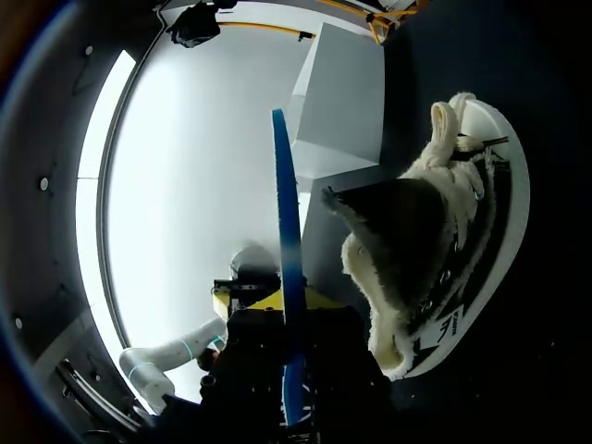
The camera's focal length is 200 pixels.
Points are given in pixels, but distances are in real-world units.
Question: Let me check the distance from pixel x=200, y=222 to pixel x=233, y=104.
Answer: Approximately 3.4 feet.

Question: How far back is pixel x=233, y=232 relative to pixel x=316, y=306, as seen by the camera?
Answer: Approximately 4.8 feet.

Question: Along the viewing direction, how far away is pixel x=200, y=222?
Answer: Approximately 4.9 feet.

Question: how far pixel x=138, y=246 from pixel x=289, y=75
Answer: Approximately 6.7 feet.

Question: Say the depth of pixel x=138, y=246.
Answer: Approximately 4.4 feet.

